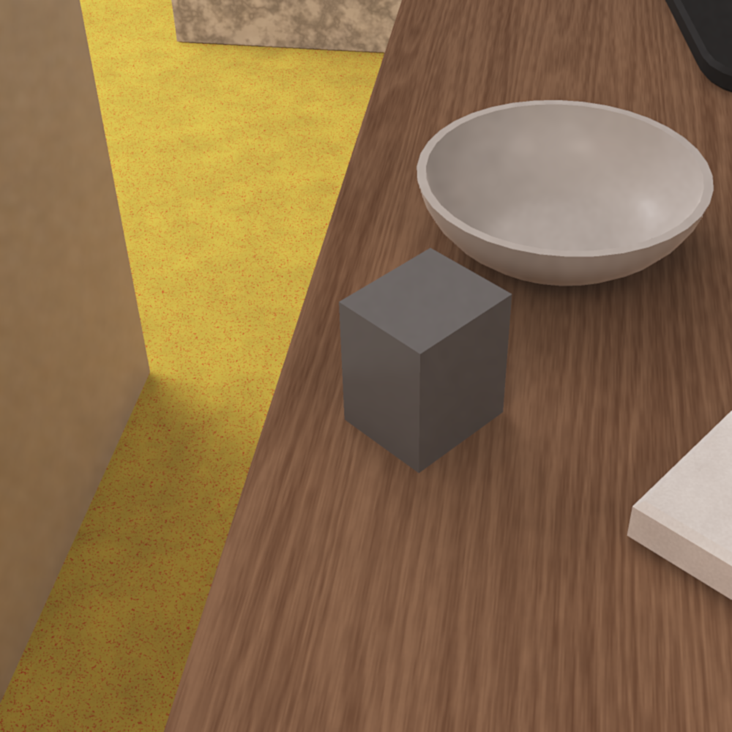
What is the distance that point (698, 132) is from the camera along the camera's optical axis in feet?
1.506

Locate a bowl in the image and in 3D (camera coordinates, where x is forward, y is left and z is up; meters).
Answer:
(564, 189), at (0.422, -0.071, 0.063)

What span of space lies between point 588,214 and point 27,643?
799mm

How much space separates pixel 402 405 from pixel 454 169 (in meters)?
0.128

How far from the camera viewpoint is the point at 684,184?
1.298 feet

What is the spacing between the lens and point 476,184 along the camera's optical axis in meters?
0.417

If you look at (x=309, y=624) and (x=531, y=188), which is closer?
(x=309, y=624)

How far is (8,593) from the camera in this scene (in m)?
0.997

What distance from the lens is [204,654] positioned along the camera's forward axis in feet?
0.920

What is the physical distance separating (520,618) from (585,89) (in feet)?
0.896

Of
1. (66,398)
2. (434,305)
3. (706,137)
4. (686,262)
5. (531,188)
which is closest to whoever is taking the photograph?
(434,305)

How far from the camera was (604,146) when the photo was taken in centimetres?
42.1

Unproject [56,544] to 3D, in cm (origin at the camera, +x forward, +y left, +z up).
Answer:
(109.4, 28.8, -16.7)

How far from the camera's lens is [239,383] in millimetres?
1303

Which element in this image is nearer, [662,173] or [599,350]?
[599,350]

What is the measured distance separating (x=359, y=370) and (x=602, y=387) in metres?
0.077

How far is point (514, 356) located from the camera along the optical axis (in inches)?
14.18

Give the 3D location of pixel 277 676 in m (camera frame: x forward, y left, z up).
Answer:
(0.275, 0.021, -0.073)
